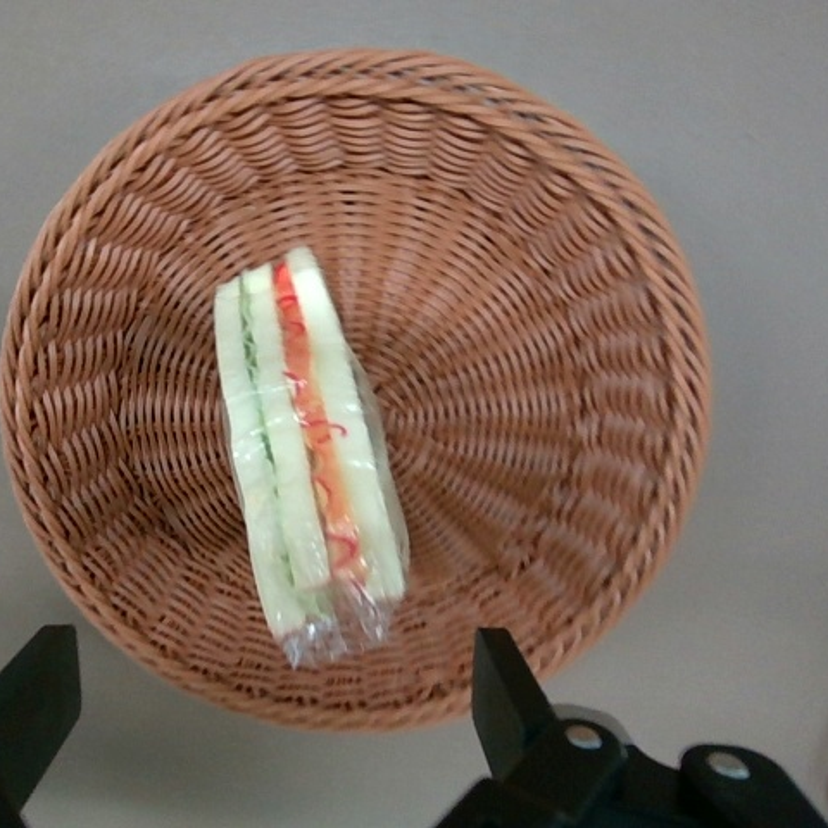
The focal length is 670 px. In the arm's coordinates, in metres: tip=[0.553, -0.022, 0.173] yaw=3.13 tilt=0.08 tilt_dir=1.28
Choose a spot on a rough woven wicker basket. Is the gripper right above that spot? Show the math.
Rough woven wicker basket: pixel (516, 297)
Spot straight below the gripper: (297, 536)
Offset right in the image ≈ 0.093 m
Offset up in the image ≈ 0.071 m
Image right, in the arm's axes = (cos(yaw), sin(yaw)) = (cos(3.13), sin(3.13)) = (-1.000, 0.012)
Image up, in the arm's axes = (-sin(yaw), cos(yaw)) = (-0.012, -1.000)
Move = offset right × image right + offset up × image up = 0.093 × (-1.000, 0.012) + 0.071 × (-0.012, -1.000) = (-0.094, -0.070) m
New position = tip + move = (0.553, -0.022) + (-0.094, -0.070) = (0.459, -0.092) m
Distance to move = √((-0.094)² + (-0.070)²) = 0.117 m
Lined up (within 0.02 m)? 0.117 ≥ 0.02, so no
